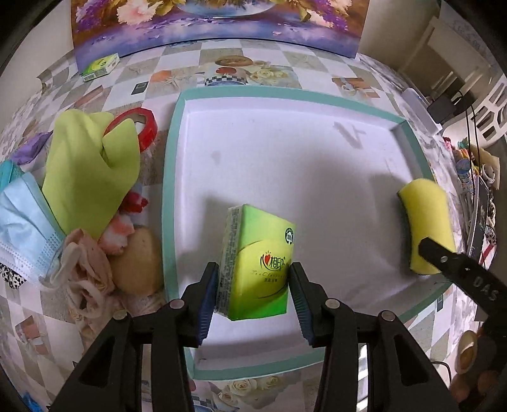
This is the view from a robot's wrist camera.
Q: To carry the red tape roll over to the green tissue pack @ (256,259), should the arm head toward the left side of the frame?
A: no
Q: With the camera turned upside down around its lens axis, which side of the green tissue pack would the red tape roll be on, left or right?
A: right
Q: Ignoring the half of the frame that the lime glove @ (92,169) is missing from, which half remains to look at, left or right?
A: left
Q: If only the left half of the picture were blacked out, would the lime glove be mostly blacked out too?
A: yes
